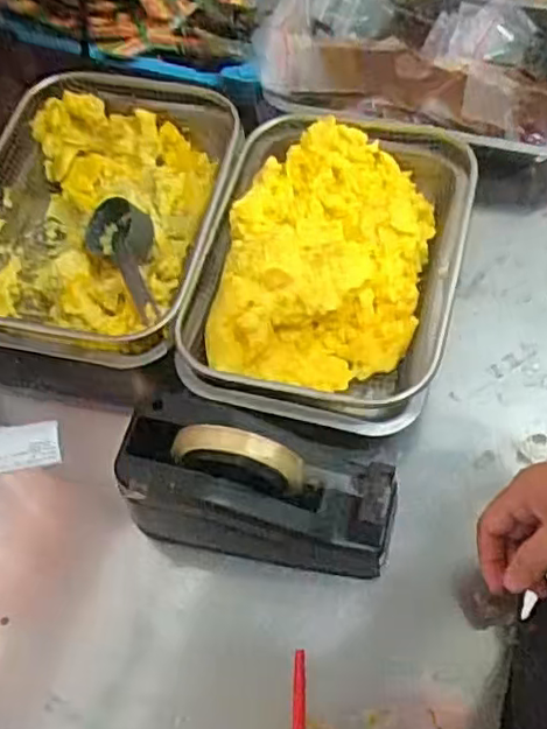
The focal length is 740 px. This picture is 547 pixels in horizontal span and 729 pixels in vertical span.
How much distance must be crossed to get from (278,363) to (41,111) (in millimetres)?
343

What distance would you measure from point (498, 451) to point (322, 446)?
14.2 centimetres

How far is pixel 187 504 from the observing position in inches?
19.65

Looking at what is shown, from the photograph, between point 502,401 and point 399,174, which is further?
point 399,174

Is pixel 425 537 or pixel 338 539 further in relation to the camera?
pixel 425 537

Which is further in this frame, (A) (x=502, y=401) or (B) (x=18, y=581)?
(B) (x=18, y=581)

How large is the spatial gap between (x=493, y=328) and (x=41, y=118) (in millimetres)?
463

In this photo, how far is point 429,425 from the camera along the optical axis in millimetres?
596

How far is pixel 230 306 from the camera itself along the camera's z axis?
600mm

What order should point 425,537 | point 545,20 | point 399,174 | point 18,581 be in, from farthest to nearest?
point 18,581 → point 545,20 → point 399,174 → point 425,537

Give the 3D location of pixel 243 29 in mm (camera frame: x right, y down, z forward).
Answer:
(-29, -330, 766)

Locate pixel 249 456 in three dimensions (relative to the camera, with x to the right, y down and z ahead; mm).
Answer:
(-16, 61, 484)

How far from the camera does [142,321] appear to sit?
61.6 cm

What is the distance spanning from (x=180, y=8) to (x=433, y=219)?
1.193 ft

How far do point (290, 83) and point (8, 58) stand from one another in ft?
0.979

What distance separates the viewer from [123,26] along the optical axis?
2.606ft

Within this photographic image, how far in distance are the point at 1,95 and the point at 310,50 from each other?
1.101 feet

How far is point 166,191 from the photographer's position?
70.7 cm

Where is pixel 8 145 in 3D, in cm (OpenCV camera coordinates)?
(-24.6, -20.3, 71.6)

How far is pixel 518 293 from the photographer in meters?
0.669

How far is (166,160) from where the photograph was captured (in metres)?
0.751

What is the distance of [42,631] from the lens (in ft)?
3.658

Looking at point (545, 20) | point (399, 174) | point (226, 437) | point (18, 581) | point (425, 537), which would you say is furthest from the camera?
point (18, 581)
